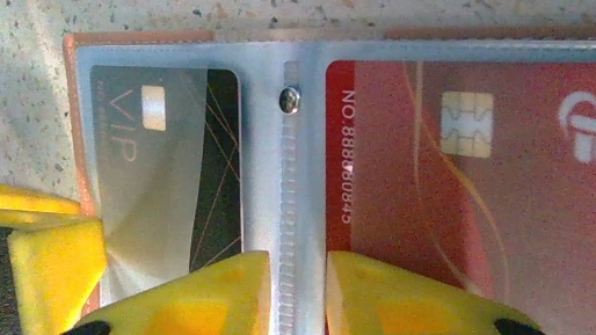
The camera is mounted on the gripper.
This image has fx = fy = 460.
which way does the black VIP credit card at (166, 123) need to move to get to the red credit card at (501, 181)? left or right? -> right
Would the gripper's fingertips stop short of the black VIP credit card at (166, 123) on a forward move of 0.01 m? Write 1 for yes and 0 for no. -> 1
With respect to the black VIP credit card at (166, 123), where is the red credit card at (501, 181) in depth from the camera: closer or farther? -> closer
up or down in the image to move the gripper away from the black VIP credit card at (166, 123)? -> down
